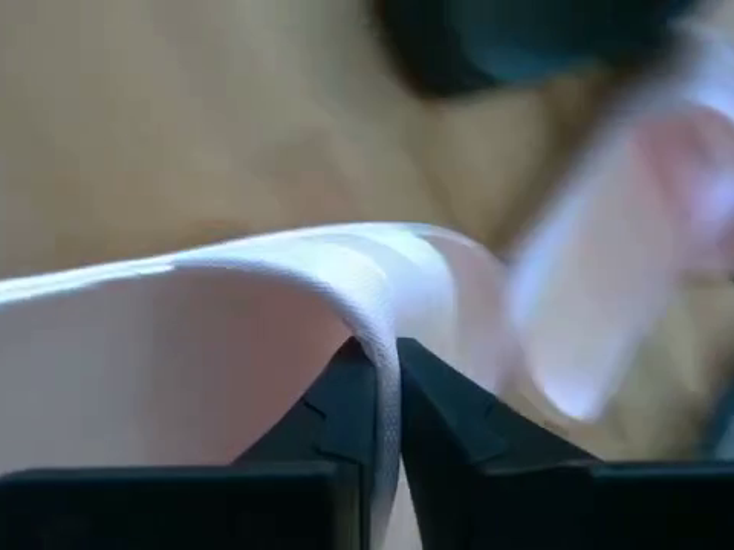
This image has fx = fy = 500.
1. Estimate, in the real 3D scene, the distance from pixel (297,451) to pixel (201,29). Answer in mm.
134 mm.
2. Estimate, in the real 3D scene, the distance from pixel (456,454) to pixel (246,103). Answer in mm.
128 mm.
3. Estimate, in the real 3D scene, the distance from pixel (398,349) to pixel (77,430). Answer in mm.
95 mm.
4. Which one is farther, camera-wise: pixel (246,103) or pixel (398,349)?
Pixel (246,103).
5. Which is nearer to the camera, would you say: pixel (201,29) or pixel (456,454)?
Pixel (456,454).
